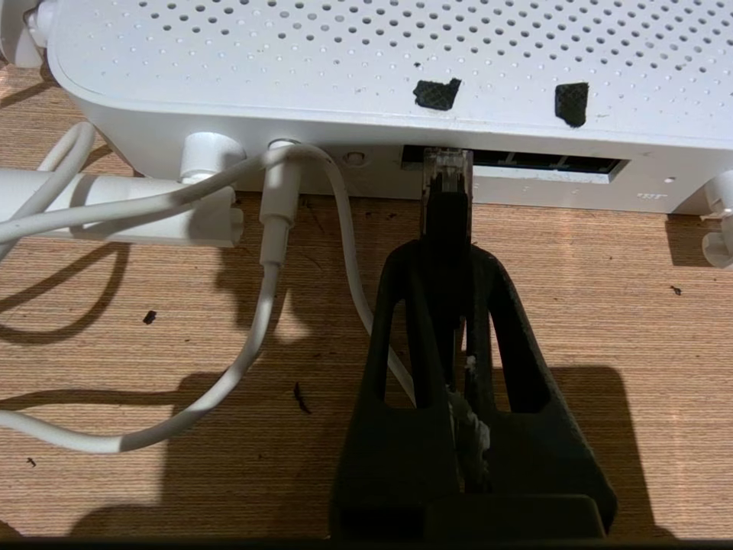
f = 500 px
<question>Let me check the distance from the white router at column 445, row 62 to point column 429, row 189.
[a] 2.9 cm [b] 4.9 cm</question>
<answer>a</answer>
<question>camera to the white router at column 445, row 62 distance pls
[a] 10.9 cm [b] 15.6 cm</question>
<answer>a</answer>
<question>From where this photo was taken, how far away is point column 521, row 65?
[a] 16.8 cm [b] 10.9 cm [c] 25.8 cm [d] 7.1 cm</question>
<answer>b</answer>
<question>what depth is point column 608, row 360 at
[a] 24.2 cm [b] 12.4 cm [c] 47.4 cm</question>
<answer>b</answer>
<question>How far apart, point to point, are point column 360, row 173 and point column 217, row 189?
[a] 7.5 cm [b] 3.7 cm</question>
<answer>b</answer>
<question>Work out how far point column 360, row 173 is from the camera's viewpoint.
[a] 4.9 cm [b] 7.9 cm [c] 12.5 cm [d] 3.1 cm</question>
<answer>c</answer>
